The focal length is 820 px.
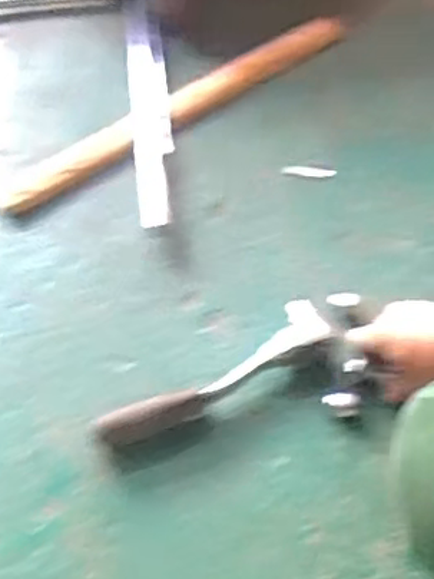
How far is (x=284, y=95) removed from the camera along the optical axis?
39.81 inches

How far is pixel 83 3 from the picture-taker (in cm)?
112.9

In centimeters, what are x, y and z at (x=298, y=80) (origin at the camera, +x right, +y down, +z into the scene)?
(10.3, -26.2, 103.1)

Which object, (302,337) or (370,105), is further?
(370,105)

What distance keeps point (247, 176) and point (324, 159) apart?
0.096m

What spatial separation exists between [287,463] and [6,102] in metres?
0.593

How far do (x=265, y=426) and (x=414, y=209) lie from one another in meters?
0.317

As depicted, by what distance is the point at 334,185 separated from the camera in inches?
36.61

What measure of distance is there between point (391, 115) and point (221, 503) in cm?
53.2

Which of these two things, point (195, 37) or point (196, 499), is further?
point (195, 37)

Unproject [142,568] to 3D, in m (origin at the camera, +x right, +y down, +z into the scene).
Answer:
(-0.063, 0.236, 0.687)

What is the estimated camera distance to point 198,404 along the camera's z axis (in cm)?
74.6

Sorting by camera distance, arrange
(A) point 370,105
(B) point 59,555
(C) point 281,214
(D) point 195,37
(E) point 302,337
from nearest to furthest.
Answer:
(B) point 59,555 < (E) point 302,337 < (C) point 281,214 < (A) point 370,105 < (D) point 195,37

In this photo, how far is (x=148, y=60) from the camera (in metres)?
1.054

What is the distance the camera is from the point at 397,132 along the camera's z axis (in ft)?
3.227

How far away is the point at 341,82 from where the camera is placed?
1.035 m

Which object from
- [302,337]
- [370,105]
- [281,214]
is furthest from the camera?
[370,105]

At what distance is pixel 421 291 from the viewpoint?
85.5 cm

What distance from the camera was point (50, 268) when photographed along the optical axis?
87.1 cm

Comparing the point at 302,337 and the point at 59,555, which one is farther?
the point at 302,337

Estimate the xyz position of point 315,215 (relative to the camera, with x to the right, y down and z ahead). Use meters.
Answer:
(0.110, -0.082, 0.906)

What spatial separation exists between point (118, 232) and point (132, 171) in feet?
0.288

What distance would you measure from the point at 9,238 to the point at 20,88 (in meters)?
0.251
